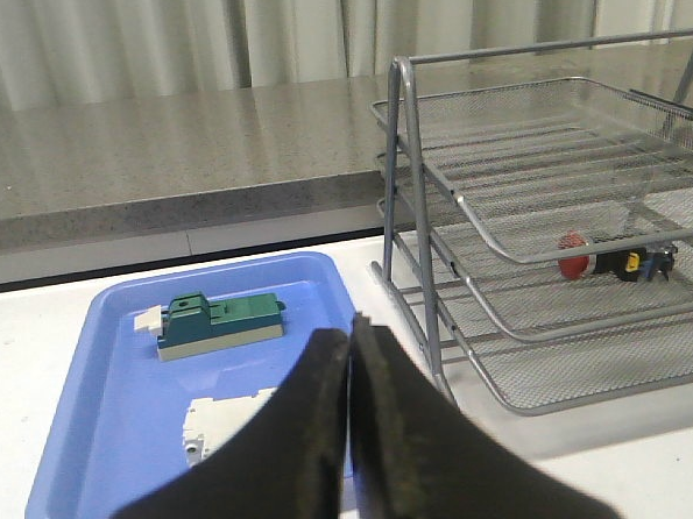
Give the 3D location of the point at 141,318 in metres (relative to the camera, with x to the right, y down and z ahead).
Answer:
(-0.197, 0.056, 0.555)

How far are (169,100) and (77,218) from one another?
0.580m

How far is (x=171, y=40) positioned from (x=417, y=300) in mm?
880

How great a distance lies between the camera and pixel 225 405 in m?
0.444

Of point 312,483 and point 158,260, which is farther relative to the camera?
point 158,260

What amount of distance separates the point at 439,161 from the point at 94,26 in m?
0.918

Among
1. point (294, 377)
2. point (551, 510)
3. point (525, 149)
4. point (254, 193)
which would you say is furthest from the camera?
point (254, 193)

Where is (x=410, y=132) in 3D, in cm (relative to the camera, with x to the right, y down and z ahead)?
(5.0, -9.9, 43.9)

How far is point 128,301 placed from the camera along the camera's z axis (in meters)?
0.628

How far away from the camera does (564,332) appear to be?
393mm

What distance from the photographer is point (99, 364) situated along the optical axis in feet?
1.773

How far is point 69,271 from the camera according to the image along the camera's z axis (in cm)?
71.3

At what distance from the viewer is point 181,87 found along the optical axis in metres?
1.235

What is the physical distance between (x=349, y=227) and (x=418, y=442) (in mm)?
691

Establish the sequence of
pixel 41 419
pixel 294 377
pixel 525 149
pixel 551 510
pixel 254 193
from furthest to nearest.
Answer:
pixel 254 193, pixel 525 149, pixel 41 419, pixel 294 377, pixel 551 510

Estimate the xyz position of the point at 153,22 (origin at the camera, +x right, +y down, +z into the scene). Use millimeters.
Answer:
(-389, -477, 1137)

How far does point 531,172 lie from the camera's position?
1.666 ft

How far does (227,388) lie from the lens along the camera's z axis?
1.698 ft

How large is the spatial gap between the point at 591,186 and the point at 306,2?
90.1 centimetres

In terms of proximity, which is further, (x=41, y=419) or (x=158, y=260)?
(x=158, y=260)

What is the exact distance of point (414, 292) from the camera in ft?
2.015

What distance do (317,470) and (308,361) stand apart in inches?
1.35

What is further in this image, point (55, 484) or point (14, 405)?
point (14, 405)
